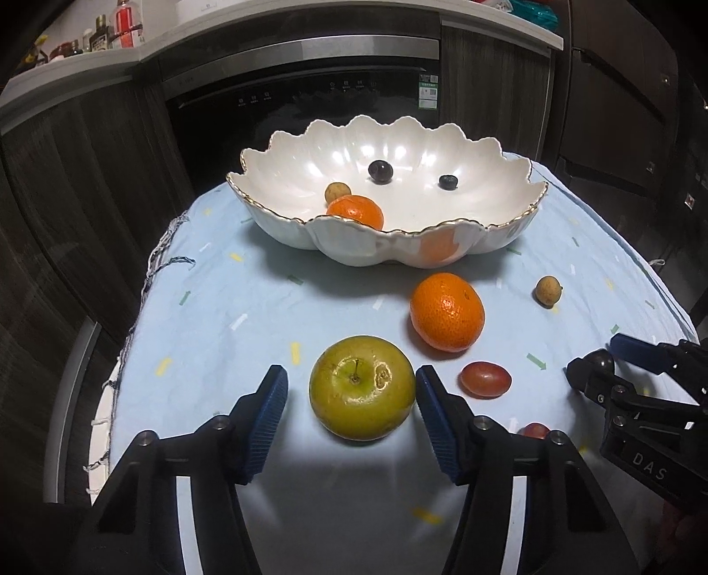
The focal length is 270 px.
Query: From this vantage point, how far off is the point at (376,256)?
Result: Around 15.5 centimetres
Query: Is the distance from the camera to the point at (375,422) smaller than the distance from the camera to the point at (379,228)?
Result: Yes
Query: Okay, the point at (296,128) versus the point at (363,330): which one's closer to the camera?
Result: The point at (363,330)
Query: Say which is more distant from the camera: the point at (407,364) or the point at (148,158).
Result: The point at (148,158)
